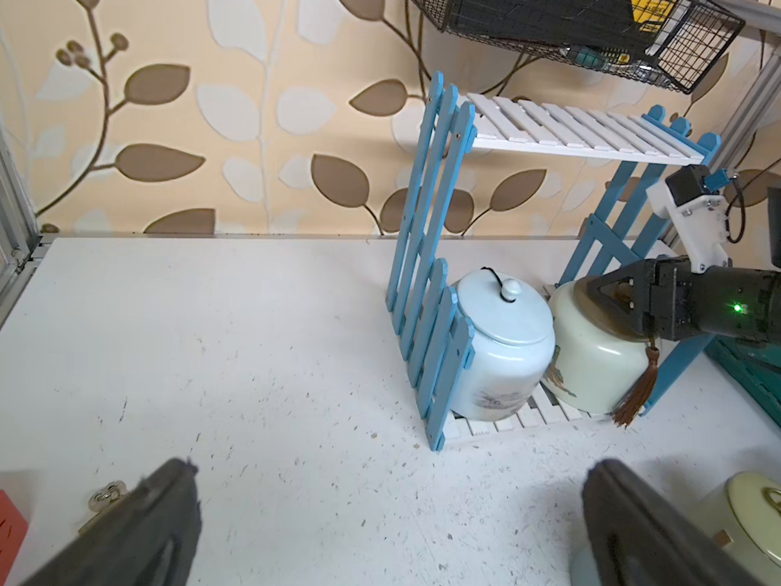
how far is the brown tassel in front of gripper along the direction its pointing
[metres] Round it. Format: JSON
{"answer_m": 0.26}
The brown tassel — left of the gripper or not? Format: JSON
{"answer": false}
